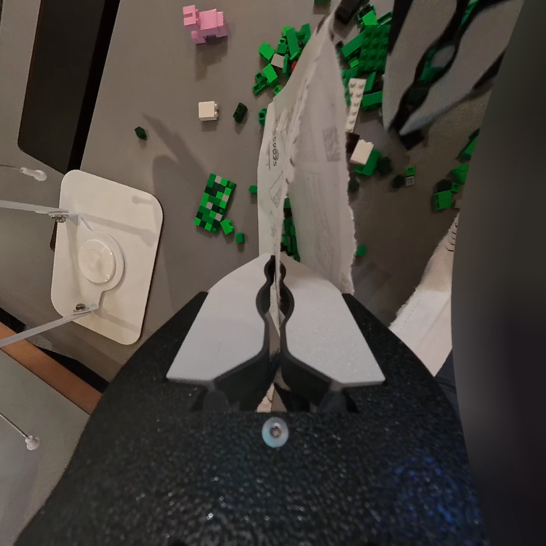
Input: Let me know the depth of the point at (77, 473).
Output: 4.7 cm
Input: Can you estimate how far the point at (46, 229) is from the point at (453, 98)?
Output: 51.6 cm
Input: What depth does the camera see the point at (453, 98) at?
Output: 16.7 cm
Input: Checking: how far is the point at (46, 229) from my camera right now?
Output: 35.0 cm
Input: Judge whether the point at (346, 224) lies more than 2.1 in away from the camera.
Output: yes
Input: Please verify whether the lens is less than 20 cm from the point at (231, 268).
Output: no
